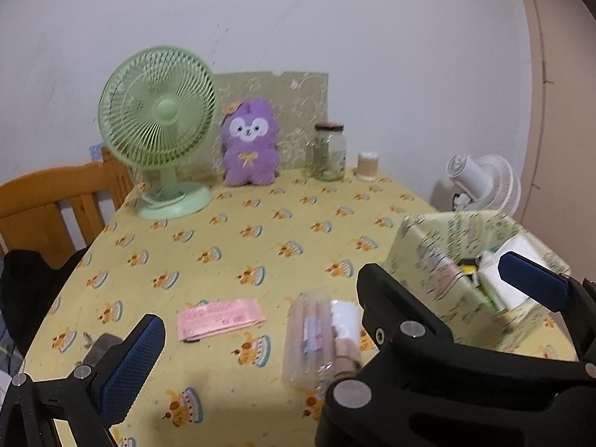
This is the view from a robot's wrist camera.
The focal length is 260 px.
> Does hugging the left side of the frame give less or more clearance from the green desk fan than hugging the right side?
less
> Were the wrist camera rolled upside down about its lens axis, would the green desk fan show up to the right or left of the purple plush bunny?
right
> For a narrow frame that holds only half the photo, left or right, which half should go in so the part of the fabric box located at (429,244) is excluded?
left
